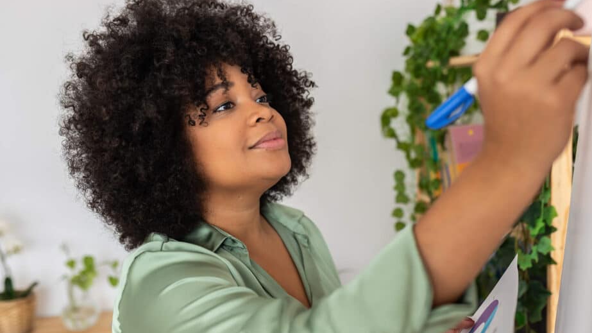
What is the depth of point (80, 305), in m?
1.968
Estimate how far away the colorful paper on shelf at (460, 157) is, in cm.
172.0
